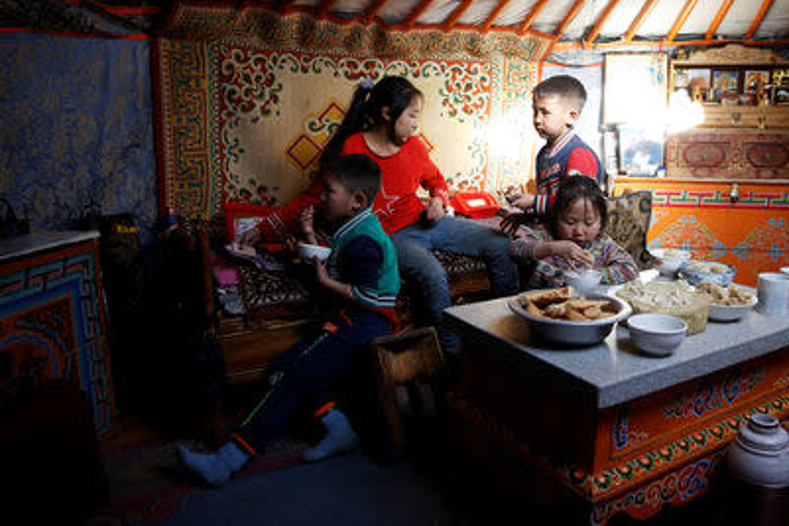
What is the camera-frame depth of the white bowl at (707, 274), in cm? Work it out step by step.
Edge pixels: (679, 272), (735, 273)
Real span across the view ≈ 17.8 cm
Span in the image = √((735 − 679)² + (273 − 272)²) = 56 px
Focal length ≈ 550 px
Distance = focal length × real span ÷ span in the image = 550 × 17.8 ÷ 56 = 174.8 cm
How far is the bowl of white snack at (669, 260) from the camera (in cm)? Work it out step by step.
Edge pixels: (649, 254), (691, 254)
Real span across the view ≈ 14.4 cm
Span in the image = 691 − 649 = 42 px
Distance = focal length × real span ÷ span in the image = 550 × 14.4 ÷ 42 = 188.6 cm
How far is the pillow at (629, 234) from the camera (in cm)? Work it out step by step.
Edge pixels: (644, 190), (641, 269)
Real span across the view ≈ 39.7 cm
Span in the image = √((644 − 641)² + (269 − 190)²) = 79 px
Distance = focal length × real span ÷ span in the image = 550 × 39.7 ÷ 79 = 276.4 cm
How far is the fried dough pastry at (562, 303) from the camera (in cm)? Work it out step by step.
Edge pixels: (519, 301), (617, 310)
Real span across the view ≈ 23.8 cm
Span in the image = √((617 − 519)² + (310 − 301)²) = 98 px
Distance = focal length × real span ÷ span in the image = 550 × 23.8 ÷ 98 = 133.6 cm
